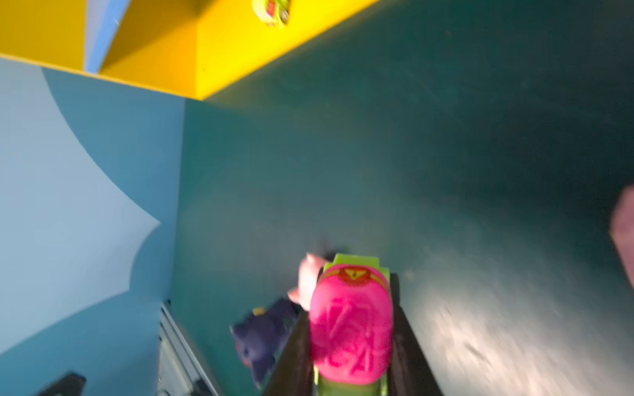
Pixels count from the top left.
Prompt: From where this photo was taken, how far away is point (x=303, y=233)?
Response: It's about 26.9 cm away.

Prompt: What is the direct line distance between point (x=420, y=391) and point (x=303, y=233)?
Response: My estimate is 20.9 cm.

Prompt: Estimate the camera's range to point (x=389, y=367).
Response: The depth is 8.2 cm.

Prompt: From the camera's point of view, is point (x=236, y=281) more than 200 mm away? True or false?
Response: True.

